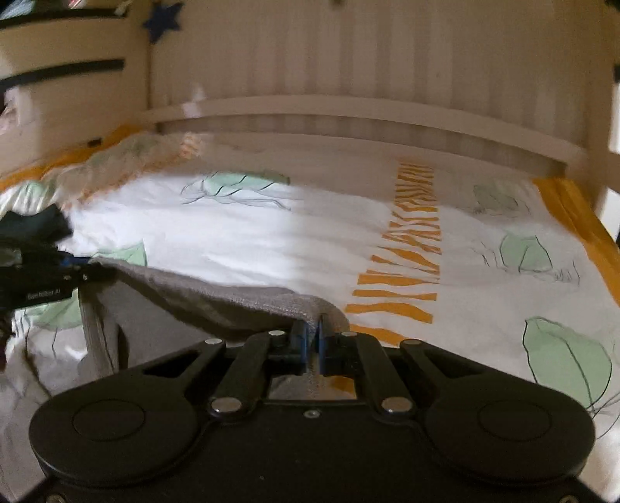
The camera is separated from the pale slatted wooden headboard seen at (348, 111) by 83.1 centimeters.
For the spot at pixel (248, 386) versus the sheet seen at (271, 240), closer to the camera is the spot at pixel (248, 386).
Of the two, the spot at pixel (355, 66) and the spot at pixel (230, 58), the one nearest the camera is the spot at pixel (355, 66).
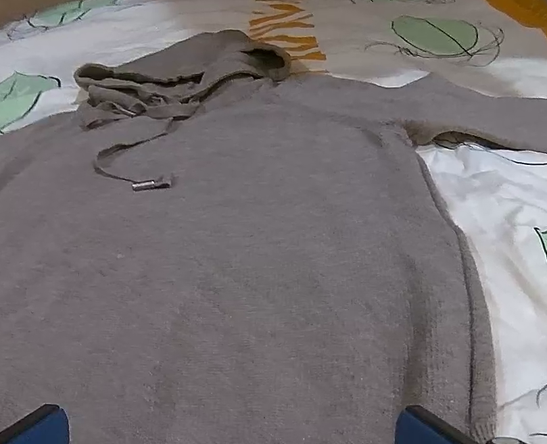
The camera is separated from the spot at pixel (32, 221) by 36.9 centimeters.
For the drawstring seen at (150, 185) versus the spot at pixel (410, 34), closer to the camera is the drawstring seen at (150, 185).
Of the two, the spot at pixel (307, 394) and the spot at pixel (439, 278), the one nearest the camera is the spot at pixel (307, 394).
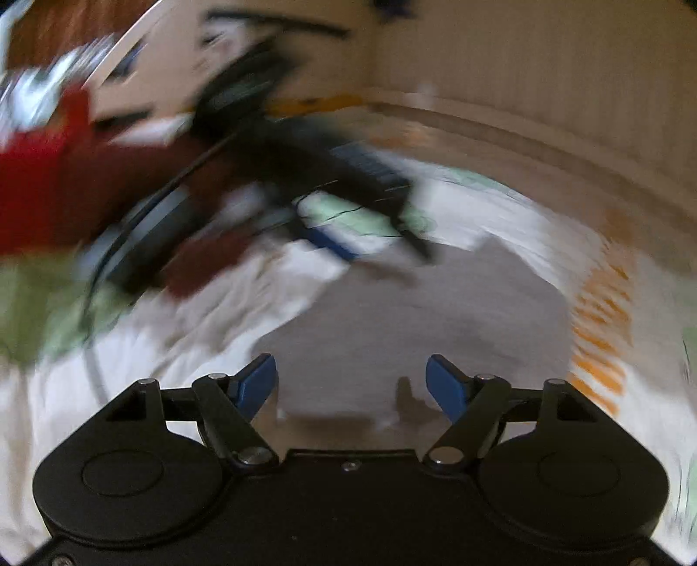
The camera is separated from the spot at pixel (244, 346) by 25.5 centimeters.
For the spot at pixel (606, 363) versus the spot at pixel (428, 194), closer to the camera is the spot at pixel (606, 363).
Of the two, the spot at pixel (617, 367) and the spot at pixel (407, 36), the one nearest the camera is the spot at pixel (617, 367).
